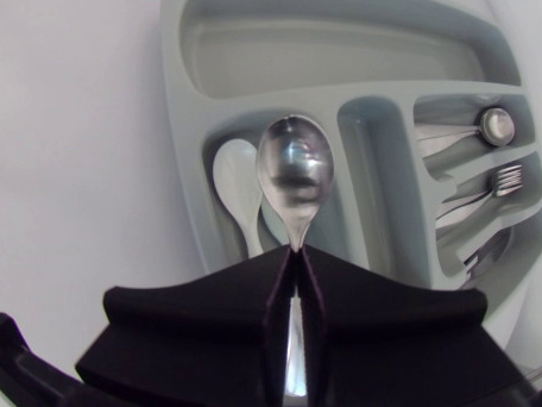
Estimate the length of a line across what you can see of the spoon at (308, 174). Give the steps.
Physical span ≈ 2.7 cm
Edge pixels: (265, 196), (332, 162)
Apparent span = √((332 - 265)² + (196 - 162)²) = 75 px
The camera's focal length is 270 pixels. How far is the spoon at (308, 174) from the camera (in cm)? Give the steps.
Depth = focal length × physical span / apparent span = 270 × 2.7 / 75 = 9.7 cm
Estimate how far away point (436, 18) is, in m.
0.20
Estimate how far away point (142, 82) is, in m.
0.13
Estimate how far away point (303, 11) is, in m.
0.16
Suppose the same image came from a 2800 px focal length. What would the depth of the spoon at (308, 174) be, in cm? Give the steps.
Depth = focal length × physical span / apparent span = 2800 × 2.7 / 75 = 100.8 cm
